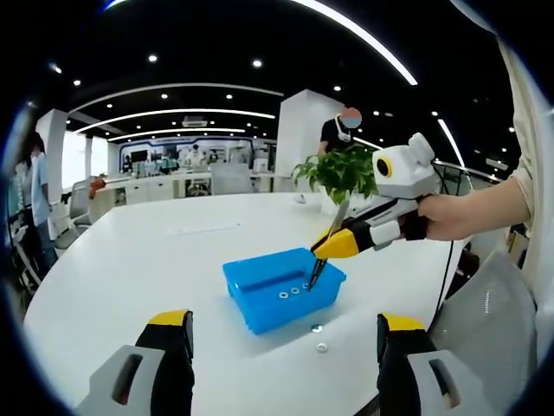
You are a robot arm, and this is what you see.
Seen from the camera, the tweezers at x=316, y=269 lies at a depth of 8 inches.
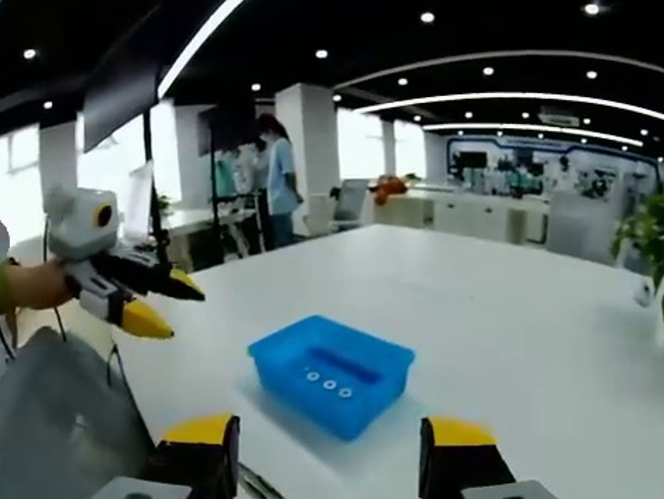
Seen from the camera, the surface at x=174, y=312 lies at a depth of 22 inches.
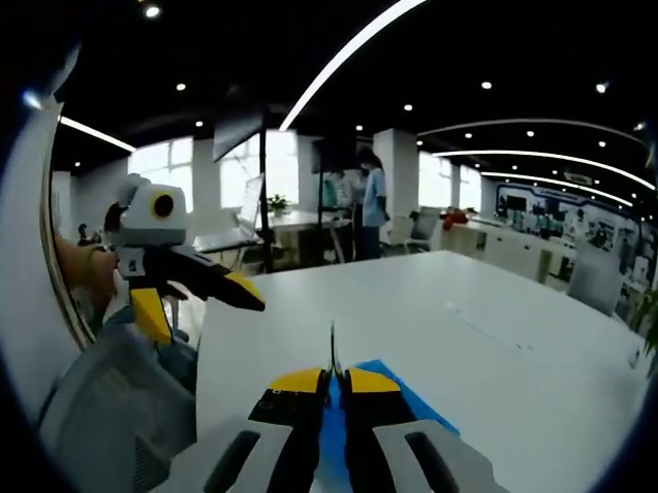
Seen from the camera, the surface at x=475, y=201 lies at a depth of 217 inches.
